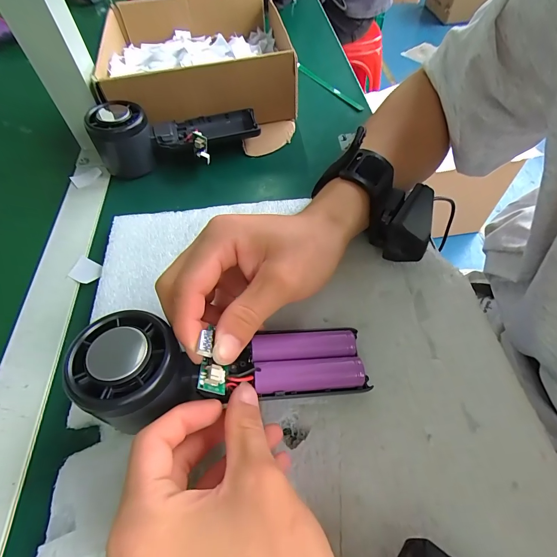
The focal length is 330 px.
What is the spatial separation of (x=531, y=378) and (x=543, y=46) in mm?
250

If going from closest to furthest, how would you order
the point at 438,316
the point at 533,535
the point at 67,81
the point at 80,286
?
the point at 533,535 < the point at 438,316 < the point at 80,286 < the point at 67,81

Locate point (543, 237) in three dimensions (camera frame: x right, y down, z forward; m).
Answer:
(0.198, -0.031, 0.248)

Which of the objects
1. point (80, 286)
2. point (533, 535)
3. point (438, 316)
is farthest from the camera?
point (80, 286)

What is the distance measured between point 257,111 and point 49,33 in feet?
0.638

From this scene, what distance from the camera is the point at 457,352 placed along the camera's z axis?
0.720 feet

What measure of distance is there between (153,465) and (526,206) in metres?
0.380

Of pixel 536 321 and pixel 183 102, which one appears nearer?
pixel 536 321

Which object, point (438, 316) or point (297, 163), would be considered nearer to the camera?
point (438, 316)

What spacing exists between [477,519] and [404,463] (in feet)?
0.133

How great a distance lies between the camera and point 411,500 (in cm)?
17.7

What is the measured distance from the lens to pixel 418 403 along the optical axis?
8.06 inches

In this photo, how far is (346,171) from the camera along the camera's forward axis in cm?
23.8

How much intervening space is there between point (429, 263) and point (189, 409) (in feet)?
0.667

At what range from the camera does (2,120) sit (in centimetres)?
42.4

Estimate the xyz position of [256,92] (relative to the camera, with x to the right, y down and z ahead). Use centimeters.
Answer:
(-2.3, -19.7, 35.1)

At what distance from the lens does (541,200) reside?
234 millimetres

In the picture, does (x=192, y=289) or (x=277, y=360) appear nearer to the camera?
(x=192, y=289)

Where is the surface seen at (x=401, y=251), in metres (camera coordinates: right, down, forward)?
(0.089, -0.019, 0.241)

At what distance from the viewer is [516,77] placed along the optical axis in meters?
0.237

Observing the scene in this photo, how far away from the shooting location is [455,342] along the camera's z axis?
0.223m

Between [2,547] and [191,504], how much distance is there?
0.144 metres

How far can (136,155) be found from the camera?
326 mm
